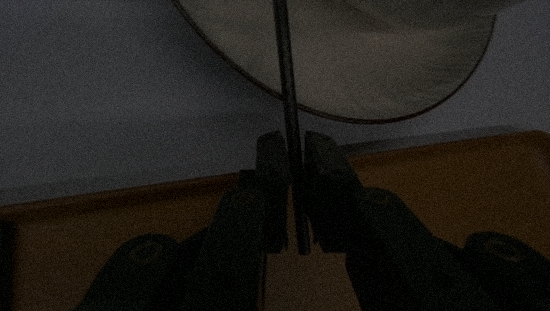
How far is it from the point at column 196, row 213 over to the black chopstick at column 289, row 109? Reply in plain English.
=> Straight line: 5.9 centimetres.
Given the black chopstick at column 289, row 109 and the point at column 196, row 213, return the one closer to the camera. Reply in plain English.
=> Looks like the black chopstick at column 289, row 109.
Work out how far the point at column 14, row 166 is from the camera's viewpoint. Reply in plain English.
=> The point at column 14, row 166 sits about 10.3 centimetres away.
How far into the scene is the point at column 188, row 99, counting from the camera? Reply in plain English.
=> Its depth is about 12.4 centimetres.
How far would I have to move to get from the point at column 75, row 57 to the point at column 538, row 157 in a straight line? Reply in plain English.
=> They're about 27.3 centimetres apart.
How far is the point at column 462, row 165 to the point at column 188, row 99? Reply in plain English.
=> Somewhere around 15.9 centimetres.
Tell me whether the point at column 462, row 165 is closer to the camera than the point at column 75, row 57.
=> No.
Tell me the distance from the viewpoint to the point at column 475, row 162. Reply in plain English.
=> The camera is 17.1 centimetres from the point at column 475, row 162.
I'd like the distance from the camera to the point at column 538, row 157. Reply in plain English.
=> The point at column 538, row 157 sits about 18.9 centimetres away.
